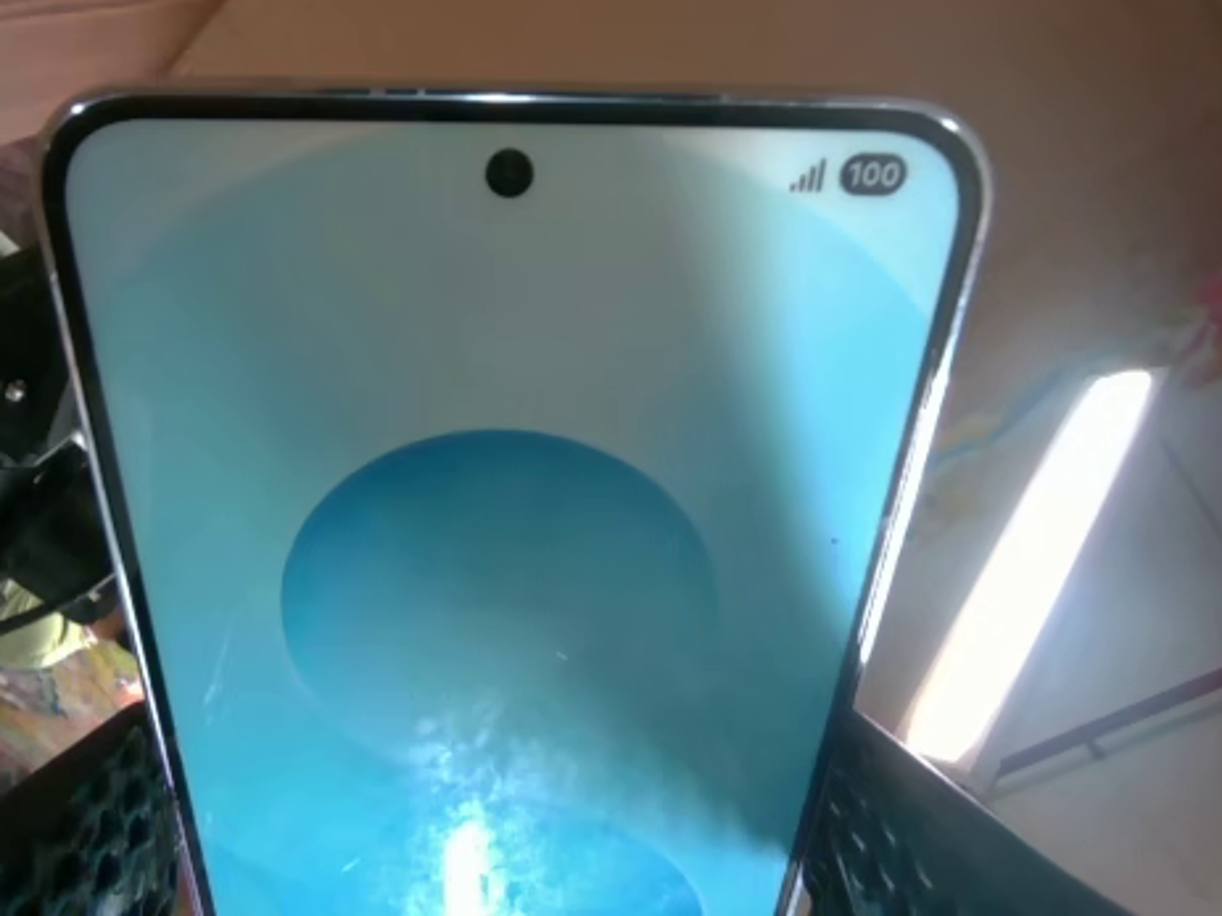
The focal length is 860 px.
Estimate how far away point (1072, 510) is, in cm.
195.8
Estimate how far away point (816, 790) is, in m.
0.087
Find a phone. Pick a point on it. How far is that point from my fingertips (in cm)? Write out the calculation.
Where the fingertips would meet: at (486, 746), depth ≈ 9.5 cm
Phone: at (508, 344), depth ≈ 7.0 cm
Forward = object depth - fingertip depth = 7.0 - 9.5 = -2.5 cm
Right of the fingertips ≈ 0.2 cm
Down from the fingertips ≈ -4.2 cm
Straight-line distance = sqrt(forward^2 + right^2 + down^2) = sqrt((-2.5)^2 + 0.2^2 + (-4.2)^2) = 4.9 cm
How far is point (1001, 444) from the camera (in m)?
2.319
